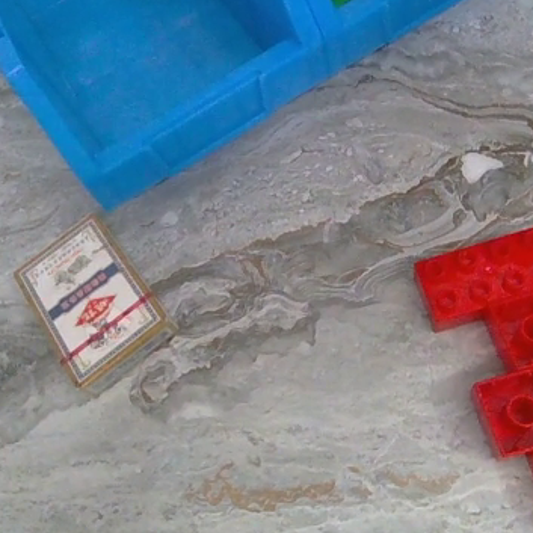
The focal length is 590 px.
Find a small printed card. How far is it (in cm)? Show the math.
Pixel: (101, 316)
Endpoints: (50, 331), (135, 272)
Apparent span = √((135 - 50)² + (331 - 272)²) = 103 px
Physical span ≈ 5.5 cm
Depth = focal length · physical span / apparent span = 590 · 5.5 / 103 = 31.5 cm
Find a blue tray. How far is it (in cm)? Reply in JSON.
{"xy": [153, 5], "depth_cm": 44.5}
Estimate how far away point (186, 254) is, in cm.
34.4
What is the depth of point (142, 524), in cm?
28.2
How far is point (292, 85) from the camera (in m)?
0.335
